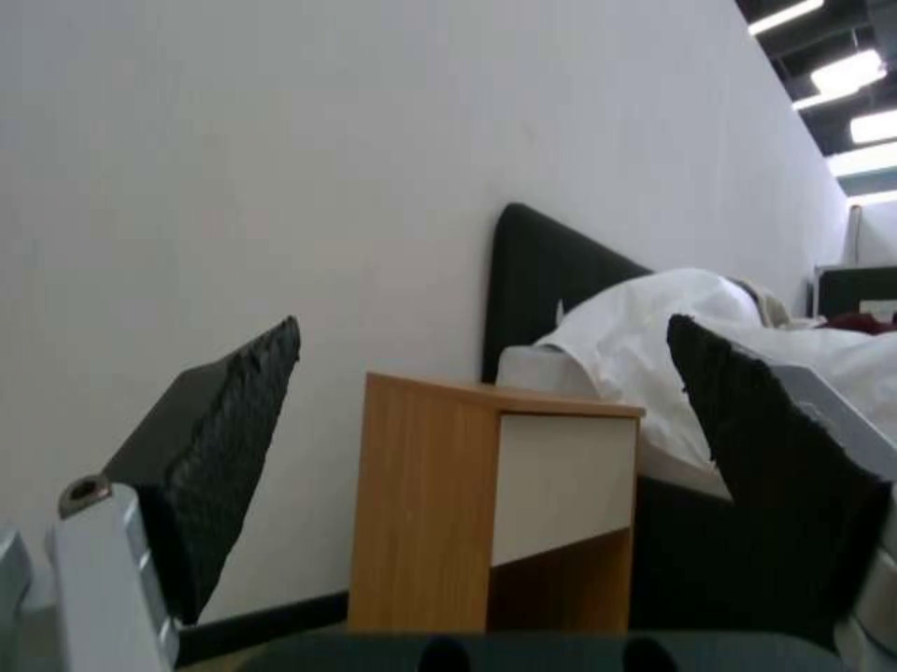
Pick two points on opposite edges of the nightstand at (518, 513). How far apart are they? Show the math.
Physical size ≈ 46.5 cm
Edge pixels: (356, 502), (633, 522)
Size in pixels = √((633 - 356)² + (522 - 502)²) = 278 px
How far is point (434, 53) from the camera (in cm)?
106.5
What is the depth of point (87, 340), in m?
0.669
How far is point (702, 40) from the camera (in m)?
1.923
